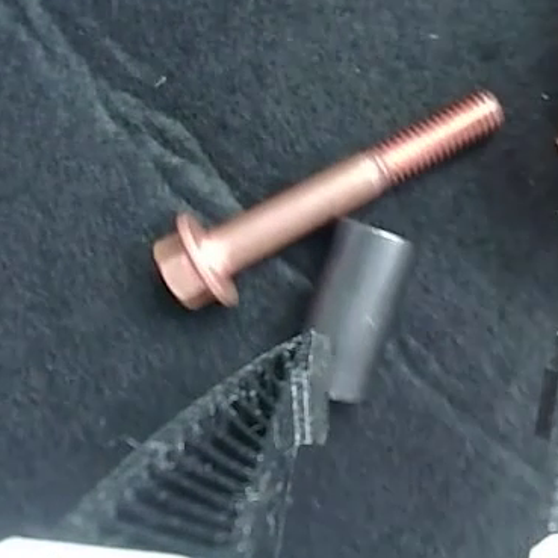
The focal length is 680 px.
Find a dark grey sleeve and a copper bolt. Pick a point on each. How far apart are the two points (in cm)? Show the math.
Dark grey sleeve: pixel (365, 306), depth ≈ 13.0 cm
Copper bolt: pixel (328, 206), depth ≈ 13.6 cm
Gap across the image ≈ 2.1 cm
Depth gap = 13.6 − 13.0 = 0.6 cm
Total distance = √(gap across the image² + depth gap²) = √(2.1² + 0.6²) = 2.2 cm
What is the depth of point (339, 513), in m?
0.15
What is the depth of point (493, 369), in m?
0.15
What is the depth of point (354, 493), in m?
0.15
